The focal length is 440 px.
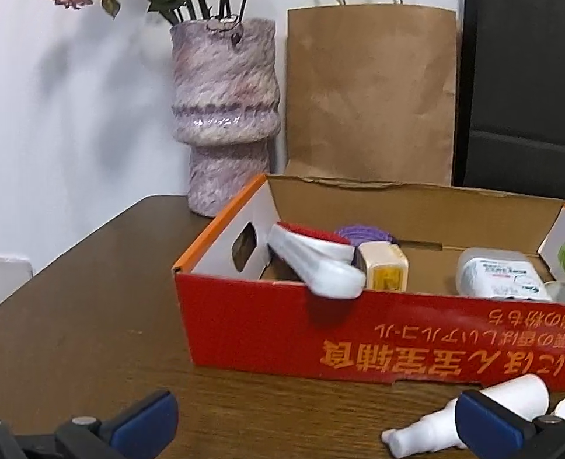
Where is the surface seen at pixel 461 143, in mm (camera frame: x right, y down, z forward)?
(201, -103, 462)

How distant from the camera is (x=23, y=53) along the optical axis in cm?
63.1

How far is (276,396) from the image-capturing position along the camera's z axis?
24.3 centimetres

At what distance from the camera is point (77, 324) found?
0.319 m

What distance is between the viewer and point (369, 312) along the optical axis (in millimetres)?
226

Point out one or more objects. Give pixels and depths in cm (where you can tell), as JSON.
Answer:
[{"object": "yellow-faced plug", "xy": [383, 267], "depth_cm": 31.5}, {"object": "white spray bottle", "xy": [443, 422], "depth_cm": 18.8}, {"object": "white-and-red brush", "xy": [313, 261], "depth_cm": 21.1}, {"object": "red cardboard box", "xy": [412, 340], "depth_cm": 22.9}, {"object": "black paper bag", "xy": [564, 90], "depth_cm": 37.7}, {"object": "purple disc", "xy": [367, 234]}]

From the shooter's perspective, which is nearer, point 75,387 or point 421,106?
point 75,387

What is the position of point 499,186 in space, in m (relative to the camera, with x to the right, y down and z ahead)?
(0.232, -0.052, 0.428)

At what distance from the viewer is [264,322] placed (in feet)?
0.794

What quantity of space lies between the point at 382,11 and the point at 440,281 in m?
0.311

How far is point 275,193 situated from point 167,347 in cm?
21.2

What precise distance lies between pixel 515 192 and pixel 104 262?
17.36 inches

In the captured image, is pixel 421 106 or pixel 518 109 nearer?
pixel 518 109

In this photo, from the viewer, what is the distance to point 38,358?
27.5 cm

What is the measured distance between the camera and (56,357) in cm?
27.8

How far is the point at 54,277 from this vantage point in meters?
0.395

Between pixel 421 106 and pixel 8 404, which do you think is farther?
pixel 421 106
